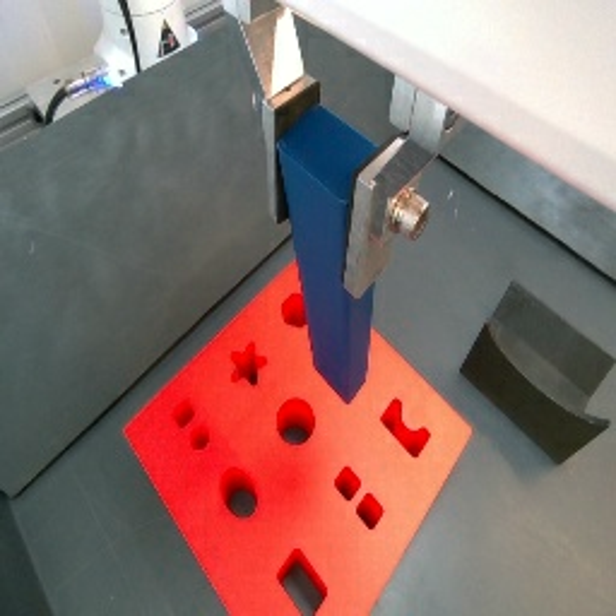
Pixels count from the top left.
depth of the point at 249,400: 35.6 cm
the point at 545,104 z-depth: 6.1 cm
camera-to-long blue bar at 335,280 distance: 16.3 cm
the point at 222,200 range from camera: 45.2 cm
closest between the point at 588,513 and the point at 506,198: The point at 588,513
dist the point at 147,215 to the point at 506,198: 48.9 cm
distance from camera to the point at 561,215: 51.0 cm
